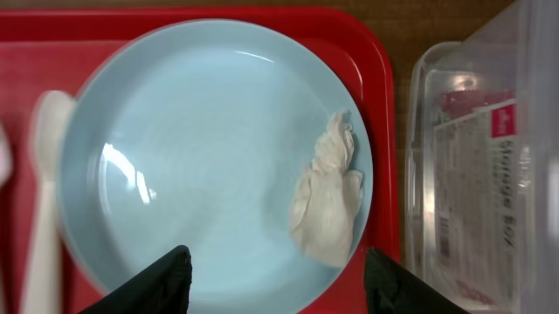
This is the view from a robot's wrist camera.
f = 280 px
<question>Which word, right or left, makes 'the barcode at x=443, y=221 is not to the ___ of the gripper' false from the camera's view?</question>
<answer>right</answer>
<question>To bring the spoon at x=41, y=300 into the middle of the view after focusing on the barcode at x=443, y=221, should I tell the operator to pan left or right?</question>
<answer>left</answer>
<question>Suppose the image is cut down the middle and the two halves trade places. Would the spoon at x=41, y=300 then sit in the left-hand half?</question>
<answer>no</answer>
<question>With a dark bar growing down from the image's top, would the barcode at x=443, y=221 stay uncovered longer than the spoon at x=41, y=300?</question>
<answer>no</answer>
